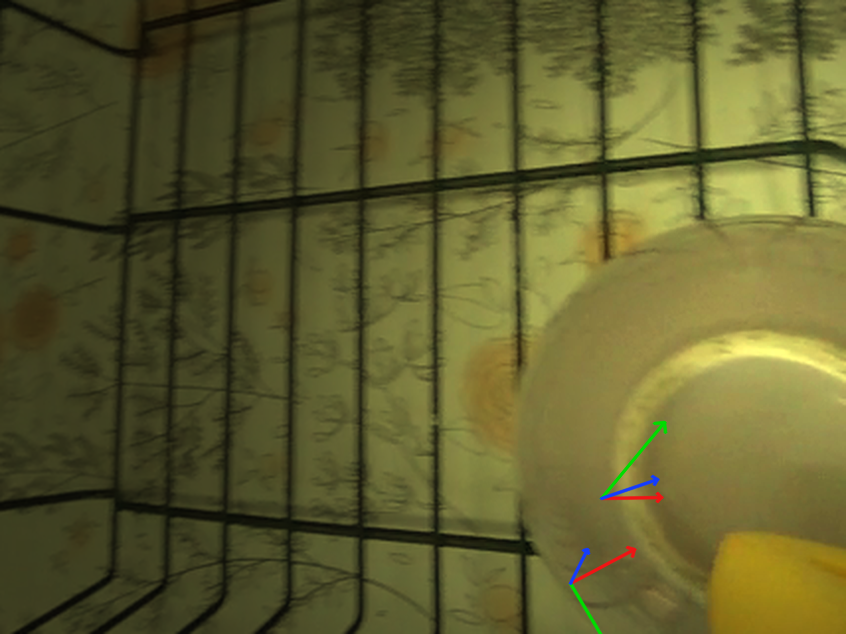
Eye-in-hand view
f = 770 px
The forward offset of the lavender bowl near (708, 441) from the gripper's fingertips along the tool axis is 47 mm.
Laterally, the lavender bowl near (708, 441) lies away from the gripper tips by 72 mm right.
